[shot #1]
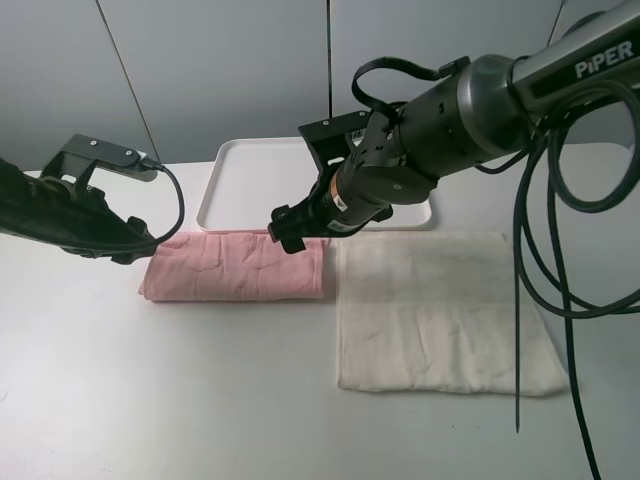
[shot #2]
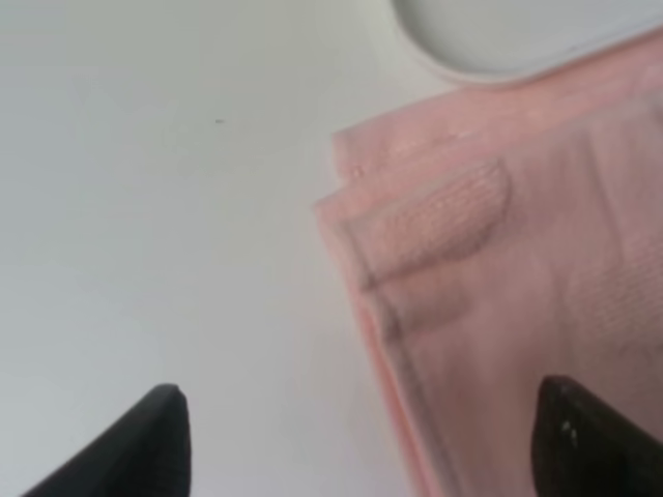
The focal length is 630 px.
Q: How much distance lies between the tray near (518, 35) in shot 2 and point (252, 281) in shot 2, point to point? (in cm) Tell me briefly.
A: About 10.3 centimetres.
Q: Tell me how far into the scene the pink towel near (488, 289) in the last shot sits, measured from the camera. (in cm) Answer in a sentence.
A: That's 16.7 centimetres.
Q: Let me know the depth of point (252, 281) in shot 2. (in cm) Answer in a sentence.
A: Point (252, 281) in shot 2 sits about 17.7 centimetres away.
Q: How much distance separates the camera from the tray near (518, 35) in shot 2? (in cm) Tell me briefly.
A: Looks like 18.0 centimetres.
